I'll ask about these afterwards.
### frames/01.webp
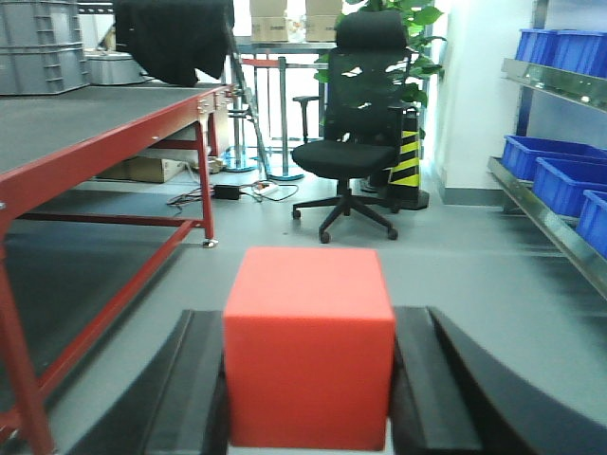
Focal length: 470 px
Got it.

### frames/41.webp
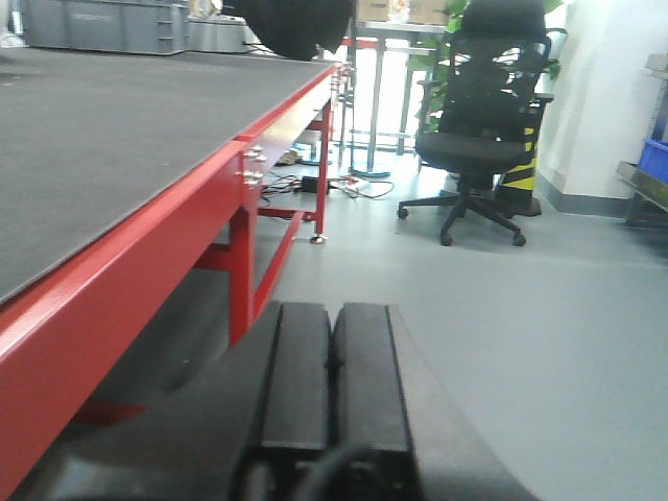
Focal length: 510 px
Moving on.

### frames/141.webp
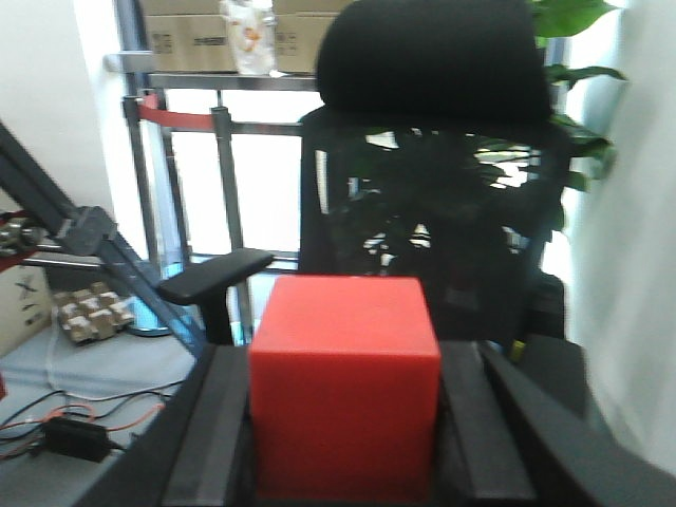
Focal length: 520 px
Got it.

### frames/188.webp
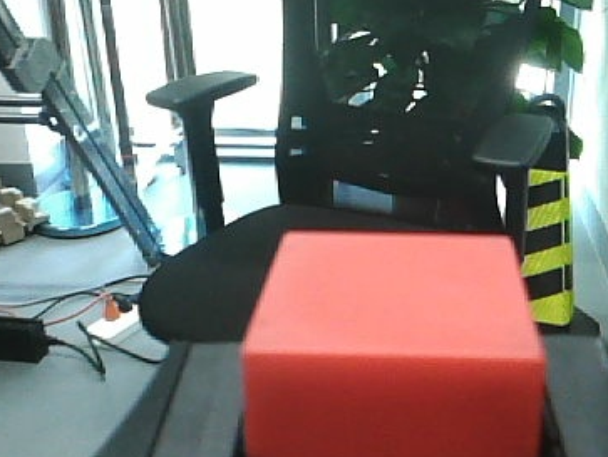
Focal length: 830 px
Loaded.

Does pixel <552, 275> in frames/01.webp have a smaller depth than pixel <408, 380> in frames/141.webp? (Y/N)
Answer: N
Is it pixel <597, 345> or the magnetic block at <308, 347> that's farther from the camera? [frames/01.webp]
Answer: pixel <597, 345>
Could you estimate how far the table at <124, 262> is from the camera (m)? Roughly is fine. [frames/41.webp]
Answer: 0.4 metres
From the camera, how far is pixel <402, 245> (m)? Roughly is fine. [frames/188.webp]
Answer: 0.1 metres
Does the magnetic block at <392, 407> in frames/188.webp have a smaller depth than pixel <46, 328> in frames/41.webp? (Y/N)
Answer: Y
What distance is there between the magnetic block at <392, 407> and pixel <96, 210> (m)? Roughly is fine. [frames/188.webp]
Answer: 2.6 metres
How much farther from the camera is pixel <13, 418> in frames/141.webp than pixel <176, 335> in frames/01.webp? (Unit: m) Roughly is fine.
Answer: 1.5 metres
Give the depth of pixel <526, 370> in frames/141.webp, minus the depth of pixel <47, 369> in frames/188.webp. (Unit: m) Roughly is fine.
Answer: -1.3 metres
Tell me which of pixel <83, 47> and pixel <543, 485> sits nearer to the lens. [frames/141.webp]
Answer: pixel <543, 485>
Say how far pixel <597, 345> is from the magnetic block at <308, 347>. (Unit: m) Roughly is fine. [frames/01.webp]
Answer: 1.9 metres
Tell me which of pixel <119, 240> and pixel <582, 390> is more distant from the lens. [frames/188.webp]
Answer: pixel <119, 240>
